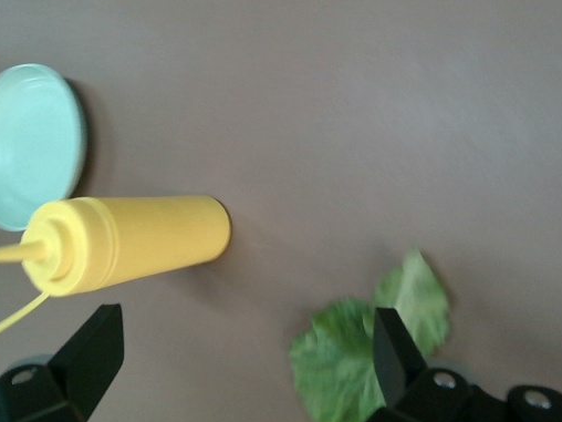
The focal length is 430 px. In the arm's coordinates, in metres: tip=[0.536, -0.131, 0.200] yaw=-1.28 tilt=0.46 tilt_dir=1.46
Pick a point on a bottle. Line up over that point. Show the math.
Bottle: at (82, 245)
Spot straight below the gripper: (367, 246)
Offset right in the picture ≈ -0.138 m
Offset up in the picture ≈ 0.016 m
Picture right, in the arm's axes = (cos(yaw), sin(yaw)) = (cos(-1.28), sin(-1.28)) = (0.287, -0.958)
Picture up, in the arm's axes = (-sin(yaw), cos(yaw)) = (0.958, 0.287)
Move = offset right * picture right + offset up * picture up = -0.138 * (0.287, -0.958) + 0.016 * (0.958, 0.287) = (-0.024, 0.137) m
New position = tip + move = (0.536, -0.131) + (-0.024, 0.137) = (0.512, 0.006) m
Length of the move = sqrt((-0.024)^2 + 0.137^2) = 0.139 m
Lined up already (within 0.02 m)? 0.139 >= 0.02, so no
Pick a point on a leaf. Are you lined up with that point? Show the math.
Leaf: at (412, 289)
Spot straight below the gripper: (367, 246)
Offset right in the picture ≈ 0.037 m
Offset up in the picture ≈ -0.026 m
Picture right, in the arm's axes = (cos(yaw), sin(yaw)) = (cos(-1.28), sin(-1.28)) = (0.287, -0.958)
Picture up, in the arm's axes = (-sin(yaw), cos(yaw)) = (0.958, 0.287)
Move = offset right * picture right + offset up * picture up = 0.037 * (0.287, -0.958) + (-0.026) * (0.958, 0.287) = (-0.014, -0.043) m
New position = tip + move = (0.536, -0.131) + (-0.014, -0.043) = (0.522, -0.174) m
Length of the move = sqrt((-0.014)^2 + (-0.043)^2) = 0.045 m
Lined up (within 0.02 m)? 0.045 >= 0.02, so no
